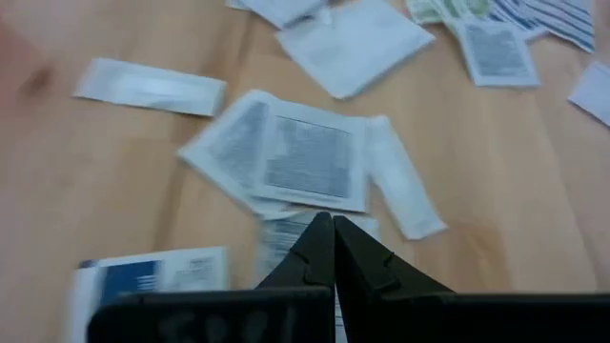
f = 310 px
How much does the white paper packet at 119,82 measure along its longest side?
6.3 cm
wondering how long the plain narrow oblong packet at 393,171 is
6.0 cm
